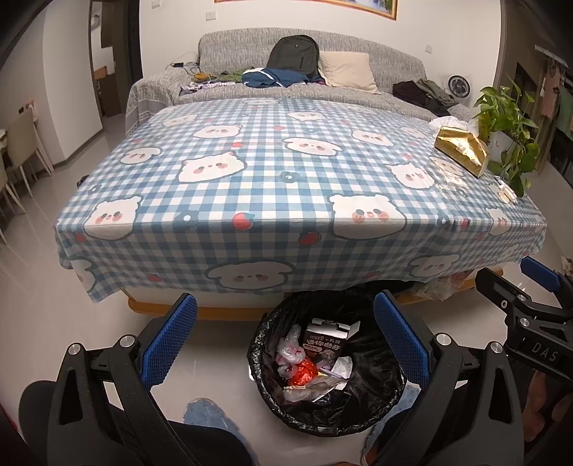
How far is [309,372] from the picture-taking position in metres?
0.418

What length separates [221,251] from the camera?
0.868ft

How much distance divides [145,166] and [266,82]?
3.518 feet

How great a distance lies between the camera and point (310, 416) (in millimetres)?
281

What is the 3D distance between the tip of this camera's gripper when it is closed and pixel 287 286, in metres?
0.215

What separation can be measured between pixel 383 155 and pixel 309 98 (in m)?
0.839

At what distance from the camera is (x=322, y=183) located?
290 millimetres

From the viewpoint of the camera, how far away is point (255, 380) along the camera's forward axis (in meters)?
0.289

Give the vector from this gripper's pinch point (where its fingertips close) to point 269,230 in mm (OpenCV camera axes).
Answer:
(-17, -40, 114)

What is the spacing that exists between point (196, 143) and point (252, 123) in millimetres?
146

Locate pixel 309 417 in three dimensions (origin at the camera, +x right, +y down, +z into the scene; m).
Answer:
(0.041, 0.306, 0.275)

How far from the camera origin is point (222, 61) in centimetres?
121.4

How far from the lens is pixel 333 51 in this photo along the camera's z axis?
1.225 meters

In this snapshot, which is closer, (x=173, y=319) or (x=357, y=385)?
(x=173, y=319)

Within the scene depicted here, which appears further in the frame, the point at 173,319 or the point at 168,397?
the point at 168,397

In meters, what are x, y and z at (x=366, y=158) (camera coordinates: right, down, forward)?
(0.147, -0.138, 0.359)

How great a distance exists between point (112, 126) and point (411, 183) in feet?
11.963

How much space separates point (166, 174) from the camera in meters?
0.297

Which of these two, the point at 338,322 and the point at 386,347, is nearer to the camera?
the point at 386,347

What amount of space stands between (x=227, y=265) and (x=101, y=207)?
0.710ft

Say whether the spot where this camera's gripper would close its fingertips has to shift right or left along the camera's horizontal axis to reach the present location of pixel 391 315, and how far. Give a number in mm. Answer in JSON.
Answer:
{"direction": "right", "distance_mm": 50}

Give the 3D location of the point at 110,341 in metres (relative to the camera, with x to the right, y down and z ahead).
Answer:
(-0.583, 0.356, 0.499)

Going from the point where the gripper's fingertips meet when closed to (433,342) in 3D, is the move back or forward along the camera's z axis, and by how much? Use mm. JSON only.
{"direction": "back", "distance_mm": 67}

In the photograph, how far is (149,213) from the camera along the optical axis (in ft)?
0.773

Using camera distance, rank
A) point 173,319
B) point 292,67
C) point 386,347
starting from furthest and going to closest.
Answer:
point 292,67
point 386,347
point 173,319

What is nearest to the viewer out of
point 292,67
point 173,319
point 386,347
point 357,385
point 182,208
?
point 173,319

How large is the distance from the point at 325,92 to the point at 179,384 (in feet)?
4.636
